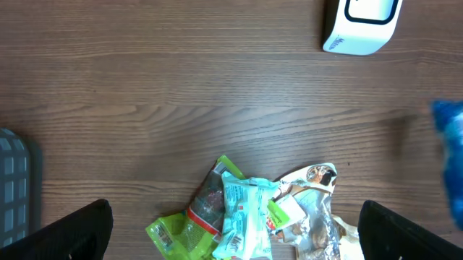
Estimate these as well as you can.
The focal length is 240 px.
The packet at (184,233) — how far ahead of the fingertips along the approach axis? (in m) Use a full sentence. The forward offset of the packet at (184,233) from the gripper's fingertips along the tool axis is 0.163 metres.
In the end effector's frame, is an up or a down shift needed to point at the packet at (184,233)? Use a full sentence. In the gripper frame, the vertical direction toward the packet at (184,233) is down.
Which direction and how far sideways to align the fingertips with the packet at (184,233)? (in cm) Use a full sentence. The left-right offset of the packet at (184,233) with respect to the end effector is 6.9 centimetres to the left.
